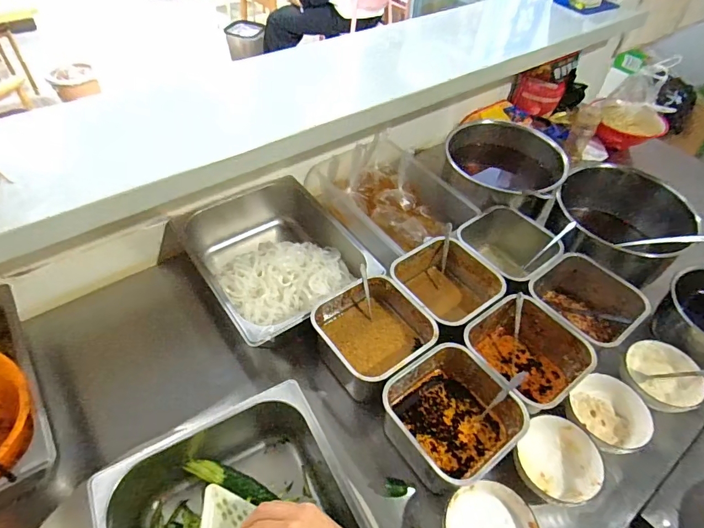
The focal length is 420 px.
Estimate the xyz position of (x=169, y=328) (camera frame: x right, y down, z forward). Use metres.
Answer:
(-0.346, 0.123, 0.804)

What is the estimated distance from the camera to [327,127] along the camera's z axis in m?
0.798

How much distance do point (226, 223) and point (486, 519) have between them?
68.2 centimetres

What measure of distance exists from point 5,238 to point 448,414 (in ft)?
2.100

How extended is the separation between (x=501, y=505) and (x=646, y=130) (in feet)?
3.424

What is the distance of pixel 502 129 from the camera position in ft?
3.056

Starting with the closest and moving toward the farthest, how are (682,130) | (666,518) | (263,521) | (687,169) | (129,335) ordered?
1. (263,521)
2. (666,518)
3. (129,335)
4. (687,169)
5. (682,130)

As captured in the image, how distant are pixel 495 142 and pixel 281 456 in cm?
76.9

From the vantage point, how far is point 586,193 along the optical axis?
971 mm

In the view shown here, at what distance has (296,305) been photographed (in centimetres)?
74.8

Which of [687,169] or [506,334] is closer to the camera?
[506,334]

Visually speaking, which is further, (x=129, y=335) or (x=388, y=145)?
(x=388, y=145)

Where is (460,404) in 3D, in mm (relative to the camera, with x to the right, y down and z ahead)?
(162, 209, 632)

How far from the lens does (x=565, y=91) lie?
1217 millimetres

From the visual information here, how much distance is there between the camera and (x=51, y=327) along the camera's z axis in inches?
29.81

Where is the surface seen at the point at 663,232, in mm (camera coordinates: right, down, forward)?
(616, -63, 839)

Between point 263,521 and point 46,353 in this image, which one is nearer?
point 263,521

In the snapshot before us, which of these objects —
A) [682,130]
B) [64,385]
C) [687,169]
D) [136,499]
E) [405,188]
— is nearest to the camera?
[136,499]

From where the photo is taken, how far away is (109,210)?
0.614 metres

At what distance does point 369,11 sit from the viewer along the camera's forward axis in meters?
2.565

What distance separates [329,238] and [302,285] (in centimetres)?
12.5

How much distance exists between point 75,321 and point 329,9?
8.025ft

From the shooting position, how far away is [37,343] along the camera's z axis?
737 mm
